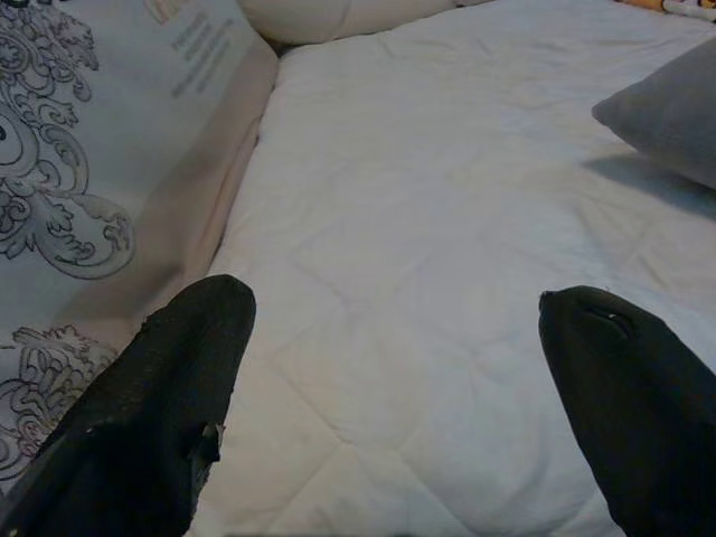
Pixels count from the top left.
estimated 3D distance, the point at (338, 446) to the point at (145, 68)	477 millimeters.
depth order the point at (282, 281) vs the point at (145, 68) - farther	The point at (145, 68).
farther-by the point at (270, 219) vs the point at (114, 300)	153 millimeters.
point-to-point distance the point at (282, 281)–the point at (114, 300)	142 millimeters.
